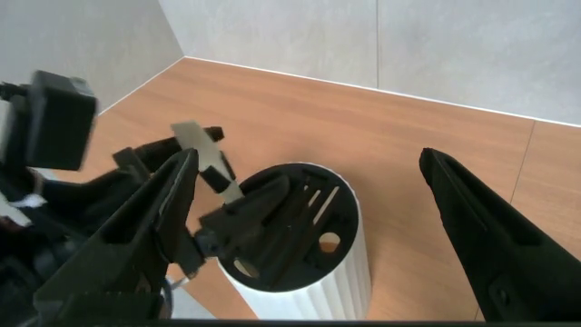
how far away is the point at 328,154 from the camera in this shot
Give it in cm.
About 63.6 centimetres.
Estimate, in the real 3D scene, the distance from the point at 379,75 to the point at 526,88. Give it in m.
About 0.278 metres apart.
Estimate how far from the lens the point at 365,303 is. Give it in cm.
Roughly 36.1 centimetres from the viewpoint.
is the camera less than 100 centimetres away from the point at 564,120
Yes
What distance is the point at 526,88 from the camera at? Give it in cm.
Close to 52.8 centimetres.
